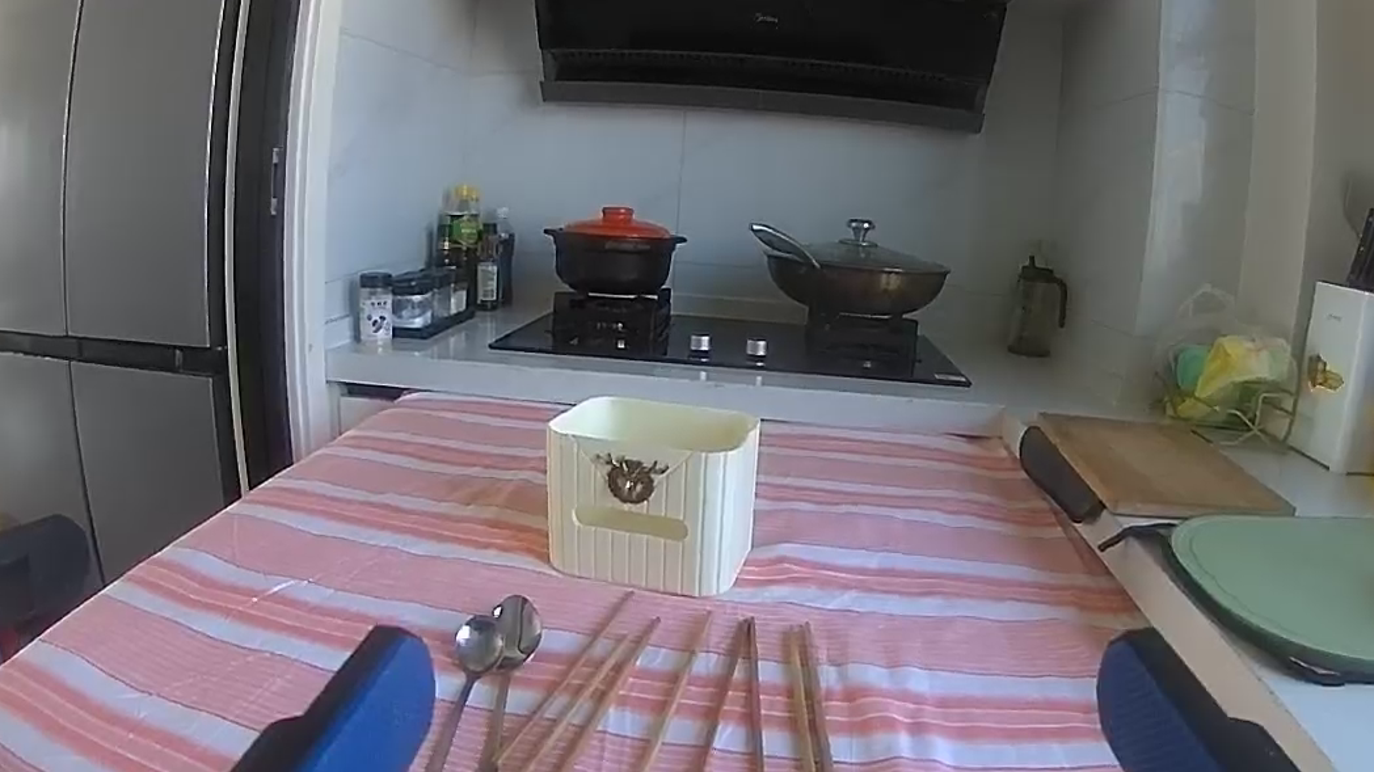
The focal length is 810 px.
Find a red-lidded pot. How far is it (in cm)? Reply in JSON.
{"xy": [619, 250], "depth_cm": 131.7}
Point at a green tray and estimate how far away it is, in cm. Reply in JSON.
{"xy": [1348, 599], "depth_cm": 49.3}
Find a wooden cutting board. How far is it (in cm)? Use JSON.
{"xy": [1143, 469], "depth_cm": 78.6}
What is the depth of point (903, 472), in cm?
95.9
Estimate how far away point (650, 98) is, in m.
1.526
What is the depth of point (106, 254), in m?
1.034
